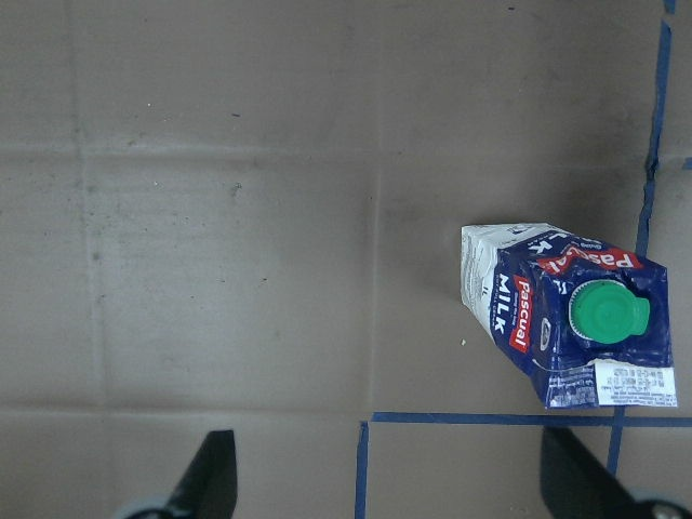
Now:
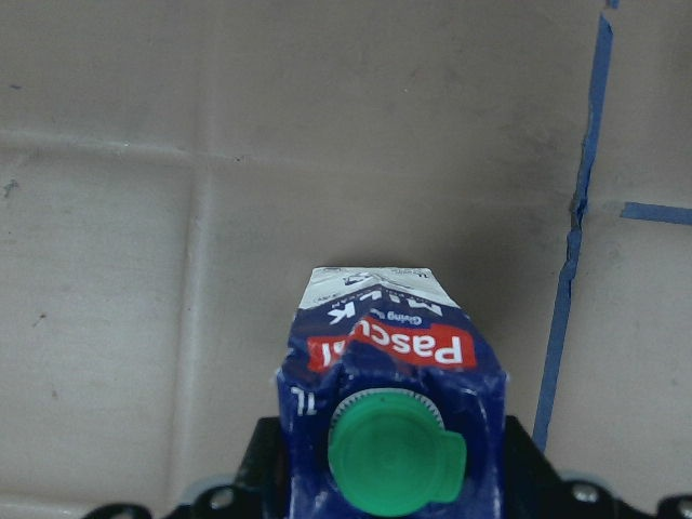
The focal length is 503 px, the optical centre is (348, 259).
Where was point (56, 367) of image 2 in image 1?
[277, 315]
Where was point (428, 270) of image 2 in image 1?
[543, 221]
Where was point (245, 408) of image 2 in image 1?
[414, 332]
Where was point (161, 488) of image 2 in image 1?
[356, 395]
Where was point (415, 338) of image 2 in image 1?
[601, 256]
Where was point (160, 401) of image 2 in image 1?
[353, 333]
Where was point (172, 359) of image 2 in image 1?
[359, 302]
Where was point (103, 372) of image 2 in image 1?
[310, 316]
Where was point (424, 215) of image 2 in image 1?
[538, 181]
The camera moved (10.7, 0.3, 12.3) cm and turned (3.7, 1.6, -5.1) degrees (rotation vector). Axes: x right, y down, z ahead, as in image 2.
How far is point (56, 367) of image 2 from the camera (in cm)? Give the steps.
In image 1: (277, 315)
Lens distortion: small
With the camera's turn undone = (277, 315) rotated by (-3.7, -1.6, 5.1) degrees = (256, 341)
Shift in x = 256 - 56 = 200 px
Pixels from centre = 256 - 348 = -92 px
Depth = (focal length × move right - pixels from centre × move ahead) / shift = (503 × 10.7 - (-92) × 12.3) / 200 = (5382.1 - (-1131.6)) / 200 = 6513.7 / 200 = 32.6 cm
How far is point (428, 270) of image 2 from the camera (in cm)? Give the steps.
In image 1: (543, 221)
Lens distortion: small
With the camera's turn undone = (543, 221) rotated by (-3.7, -1.6, 5.1) degrees = (528, 270)
Shift in x = 528 - 428 = 100 px
Pixels from centre = 528 - 348 = 180 px
Depth = (focal length × move right - pixels from centre × move ahead) / shift = (503 × 10.7 - 180 × 12.3) / 100 = (5382.1 - 2214) / 100 = 3168.1 / 100 = 31.7 cm
